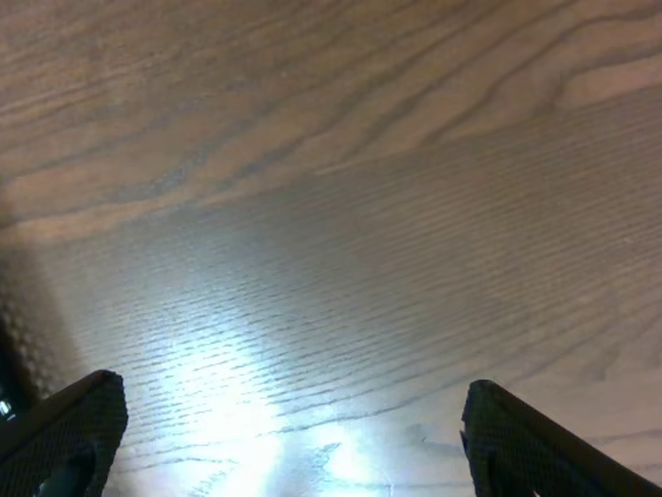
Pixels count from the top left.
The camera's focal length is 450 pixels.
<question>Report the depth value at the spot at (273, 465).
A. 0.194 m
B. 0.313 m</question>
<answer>B</answer>
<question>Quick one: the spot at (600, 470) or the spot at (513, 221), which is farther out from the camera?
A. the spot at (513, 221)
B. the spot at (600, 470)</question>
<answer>A</answer>
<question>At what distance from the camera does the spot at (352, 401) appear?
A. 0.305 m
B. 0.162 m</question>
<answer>A</answer>
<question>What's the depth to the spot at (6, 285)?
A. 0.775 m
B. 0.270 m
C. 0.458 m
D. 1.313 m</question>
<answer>B</answer>
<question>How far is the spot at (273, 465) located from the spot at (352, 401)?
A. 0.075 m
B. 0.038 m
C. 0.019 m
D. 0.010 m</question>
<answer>A</answer>
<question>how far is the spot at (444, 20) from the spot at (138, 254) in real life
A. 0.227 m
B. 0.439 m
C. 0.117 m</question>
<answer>A</answer>
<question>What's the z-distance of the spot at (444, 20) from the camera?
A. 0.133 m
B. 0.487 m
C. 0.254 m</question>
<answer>C</answer>
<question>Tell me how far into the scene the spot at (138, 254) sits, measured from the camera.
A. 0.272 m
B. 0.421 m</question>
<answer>A</answer>
